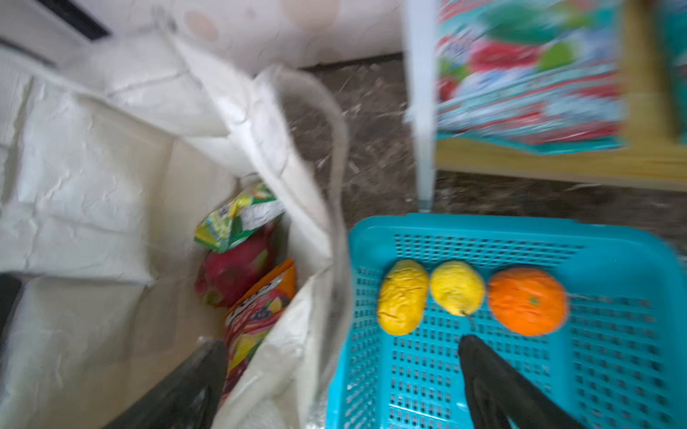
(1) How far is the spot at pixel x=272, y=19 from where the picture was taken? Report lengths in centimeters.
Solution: 42.9 cm.
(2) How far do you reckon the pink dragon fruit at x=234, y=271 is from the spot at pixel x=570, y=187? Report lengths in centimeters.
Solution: 43.7 cm.
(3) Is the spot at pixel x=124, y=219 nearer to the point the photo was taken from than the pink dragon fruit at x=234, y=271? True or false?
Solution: True.
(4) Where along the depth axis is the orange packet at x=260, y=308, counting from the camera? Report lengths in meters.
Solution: 0.279 m.
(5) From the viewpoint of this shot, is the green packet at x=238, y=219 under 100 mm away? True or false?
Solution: False.
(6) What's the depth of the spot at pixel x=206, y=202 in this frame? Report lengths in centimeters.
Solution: 31.2 cm.
